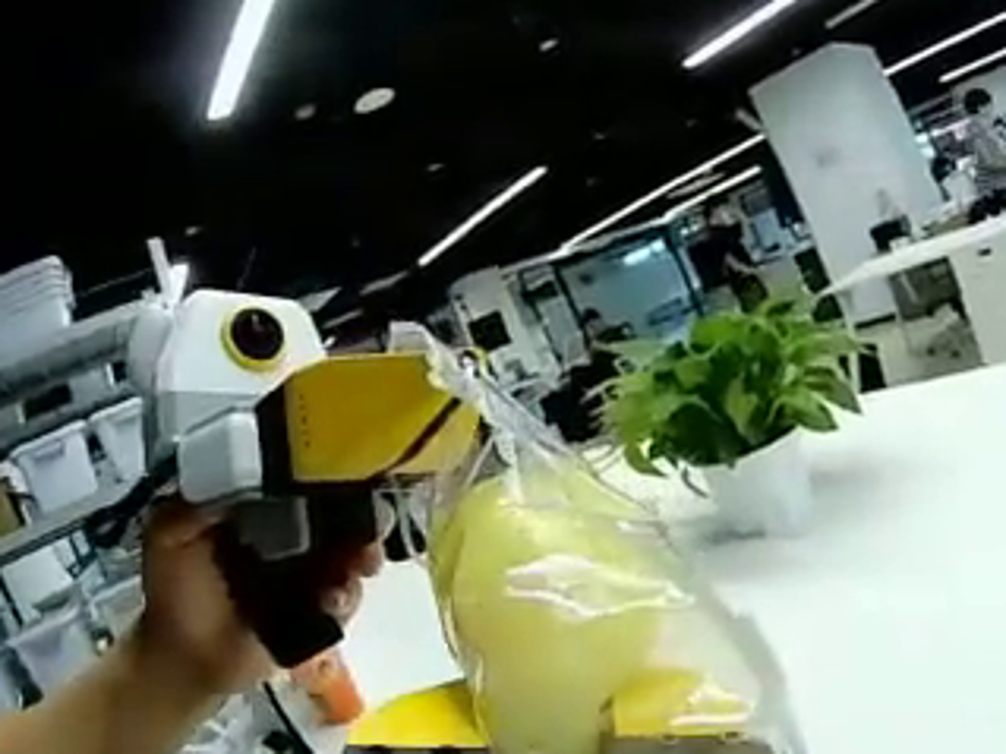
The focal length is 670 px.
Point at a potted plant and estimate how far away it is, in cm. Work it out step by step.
Position in the image: (714, 405)
Edges: (691, 482), (779, 300)
Size in the image = sqrt((779 - 691)**2 + (482 - 300)**2) = 202 px
True size ~ 27.3 cm
Distance = focal length * true size / size in the image = 670 * 27.3 / 202 = 90.5 cm
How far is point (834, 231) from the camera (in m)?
5.395
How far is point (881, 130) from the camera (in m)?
4.954
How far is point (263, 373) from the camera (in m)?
0.227
